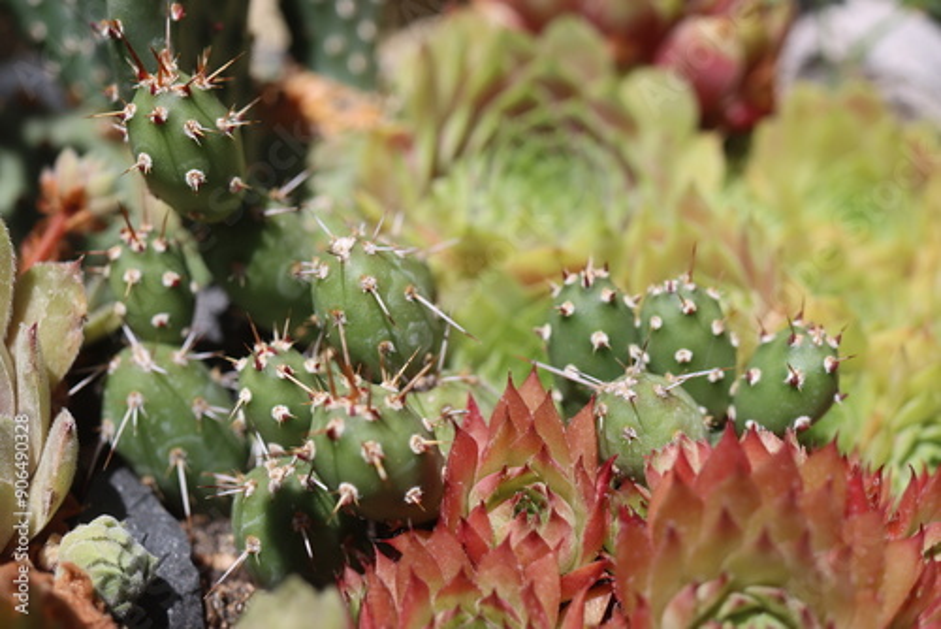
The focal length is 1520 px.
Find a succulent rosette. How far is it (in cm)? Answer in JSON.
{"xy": [512, 164], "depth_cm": 33.7}
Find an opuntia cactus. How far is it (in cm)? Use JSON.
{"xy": [172, 422], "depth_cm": 24.2}
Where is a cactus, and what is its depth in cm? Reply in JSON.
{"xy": [185, 138], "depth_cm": 22.5}
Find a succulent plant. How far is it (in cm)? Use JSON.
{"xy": [529, 477], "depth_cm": 21.9}
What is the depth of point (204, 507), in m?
0.252
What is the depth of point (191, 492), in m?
0.248
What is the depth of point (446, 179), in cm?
33.2
